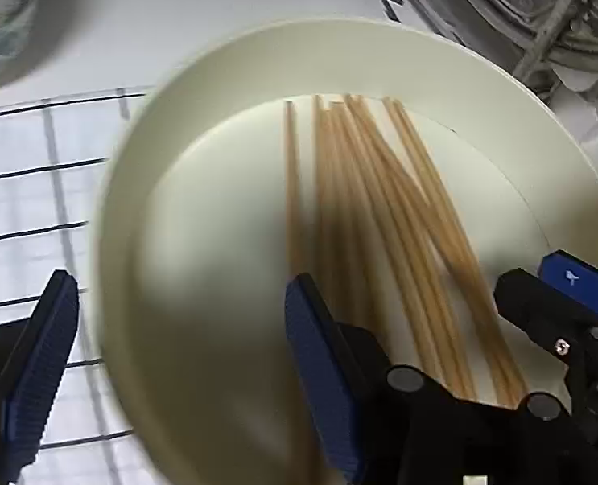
Pick the nearer of point [185, 379] and point [575, 80]. Tell me briefly.
Answer: In the depth comparison of point [185, 379] and point [575, 80], the closer one is point [185, 379].
Is point [70, 177] set back farther from the camera than point [342, 385]?
Answer: Yes.
Which is the more distant of point [44, 236] and point [121, 360]? Tell me briefly.
Answer: Of point [44, 236] and point [121, 360], the more remote from the camera is point [44, 236].
